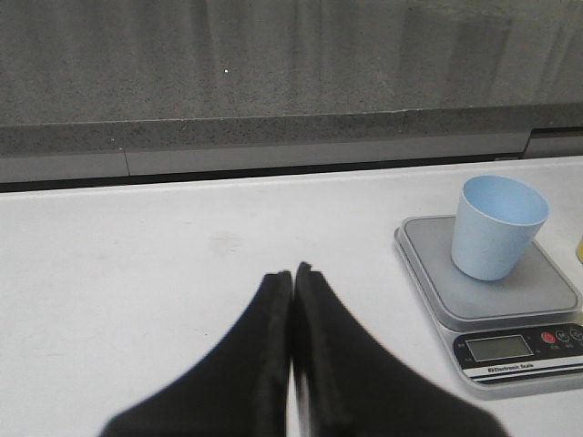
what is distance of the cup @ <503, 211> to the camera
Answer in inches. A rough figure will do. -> 17 in or so.
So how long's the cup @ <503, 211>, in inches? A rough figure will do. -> It comes to about 4 in.
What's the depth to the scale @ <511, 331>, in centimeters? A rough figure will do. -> About 41 cm from the camera.
